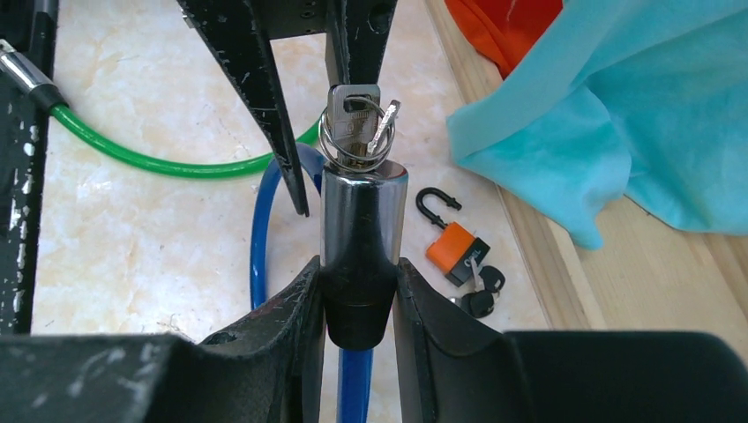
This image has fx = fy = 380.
A gripper closing on the cylinder located at [362, 196] needs an opening of about 0.02 m.
